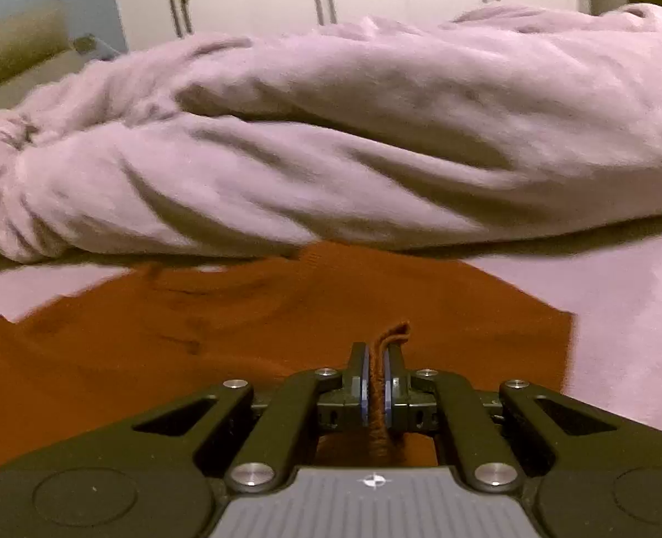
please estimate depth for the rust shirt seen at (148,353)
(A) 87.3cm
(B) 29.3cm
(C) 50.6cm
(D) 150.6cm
(B)
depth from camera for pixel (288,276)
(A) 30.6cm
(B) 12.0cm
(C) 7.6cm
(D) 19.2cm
(A)
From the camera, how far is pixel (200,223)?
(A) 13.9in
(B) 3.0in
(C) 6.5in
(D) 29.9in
(A)
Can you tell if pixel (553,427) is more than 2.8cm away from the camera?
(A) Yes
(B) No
(A)
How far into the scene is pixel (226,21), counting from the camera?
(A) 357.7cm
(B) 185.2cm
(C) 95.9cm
(B)
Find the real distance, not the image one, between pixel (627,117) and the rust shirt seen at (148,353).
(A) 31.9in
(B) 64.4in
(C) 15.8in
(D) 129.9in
(C)
